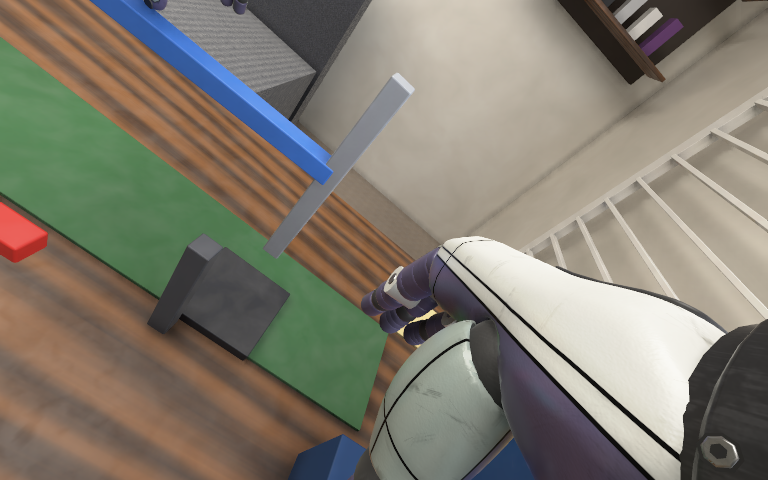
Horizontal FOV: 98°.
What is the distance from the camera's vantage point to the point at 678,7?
5.223 feet

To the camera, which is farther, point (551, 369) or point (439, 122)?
point (439, 122)

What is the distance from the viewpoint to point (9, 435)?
30.8 cm

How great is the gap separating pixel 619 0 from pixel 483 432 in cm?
225.8

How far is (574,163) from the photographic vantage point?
2.038 m

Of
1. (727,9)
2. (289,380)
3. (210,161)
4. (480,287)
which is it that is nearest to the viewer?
(480,287)

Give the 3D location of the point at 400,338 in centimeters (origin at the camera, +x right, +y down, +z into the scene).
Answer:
(3.4, 20.4, 69.8)

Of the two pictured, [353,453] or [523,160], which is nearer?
[353,453]

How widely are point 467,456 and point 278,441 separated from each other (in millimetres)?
457

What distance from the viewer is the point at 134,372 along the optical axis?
392 millimetres

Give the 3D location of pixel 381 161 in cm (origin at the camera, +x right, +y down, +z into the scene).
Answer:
(-1.8, -57.0, 244.5)

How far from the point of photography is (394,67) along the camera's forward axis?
6.845ft

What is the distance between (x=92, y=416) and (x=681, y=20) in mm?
2472

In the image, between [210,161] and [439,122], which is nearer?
[210,161]

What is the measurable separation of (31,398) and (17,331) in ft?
0.240

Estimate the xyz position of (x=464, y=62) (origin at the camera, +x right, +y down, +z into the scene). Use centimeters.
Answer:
(47.4, -104.5, 198.3)

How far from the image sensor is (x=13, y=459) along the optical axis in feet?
0.991

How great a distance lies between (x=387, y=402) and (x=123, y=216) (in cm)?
54.1

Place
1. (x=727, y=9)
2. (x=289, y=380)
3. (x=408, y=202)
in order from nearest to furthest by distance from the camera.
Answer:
(x=289, y=380)
(x=727, y=9)
(x=408, y=202)

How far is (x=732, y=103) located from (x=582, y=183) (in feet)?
2.046

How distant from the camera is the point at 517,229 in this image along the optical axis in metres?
2.061

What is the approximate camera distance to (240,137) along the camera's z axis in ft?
2.451

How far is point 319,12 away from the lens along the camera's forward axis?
1603mm
